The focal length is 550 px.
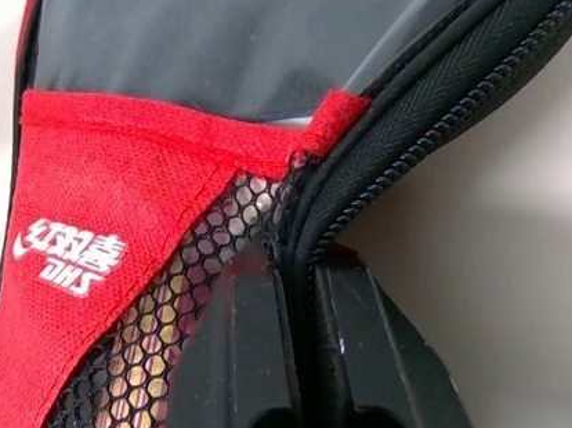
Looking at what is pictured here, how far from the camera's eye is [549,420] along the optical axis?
3.84 inches

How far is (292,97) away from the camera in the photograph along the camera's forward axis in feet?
0.370

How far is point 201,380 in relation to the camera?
6.4 centimetres

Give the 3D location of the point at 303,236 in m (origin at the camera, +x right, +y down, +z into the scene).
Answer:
(0.002, 0.003, 0.082)

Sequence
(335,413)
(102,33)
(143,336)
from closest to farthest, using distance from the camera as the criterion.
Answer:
(335,413)
(143,336)
(102,33)

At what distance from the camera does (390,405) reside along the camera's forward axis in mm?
63

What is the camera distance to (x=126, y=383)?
0.103 m

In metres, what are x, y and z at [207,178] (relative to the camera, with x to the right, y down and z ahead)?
(-0.016, -0.007, 0.110)

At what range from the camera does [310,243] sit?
8.0cm

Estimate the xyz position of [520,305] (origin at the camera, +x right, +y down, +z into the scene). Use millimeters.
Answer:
(42, 16, 102)

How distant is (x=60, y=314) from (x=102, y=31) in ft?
0.260

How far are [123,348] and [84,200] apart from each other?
0.038m

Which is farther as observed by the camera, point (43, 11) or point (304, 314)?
point (43, 11)

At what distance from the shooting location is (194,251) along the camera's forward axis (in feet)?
0.349

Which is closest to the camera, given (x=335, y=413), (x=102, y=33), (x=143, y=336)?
(x=335, y=413)

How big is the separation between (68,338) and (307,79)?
0.074 m

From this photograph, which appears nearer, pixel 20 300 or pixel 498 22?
pixel 498 22

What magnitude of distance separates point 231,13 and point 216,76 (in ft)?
0.053

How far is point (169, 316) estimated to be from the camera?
0.339 ft

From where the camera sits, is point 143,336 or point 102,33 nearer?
point 143,336

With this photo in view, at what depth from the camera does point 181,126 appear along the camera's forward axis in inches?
4.65

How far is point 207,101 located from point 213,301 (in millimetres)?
61
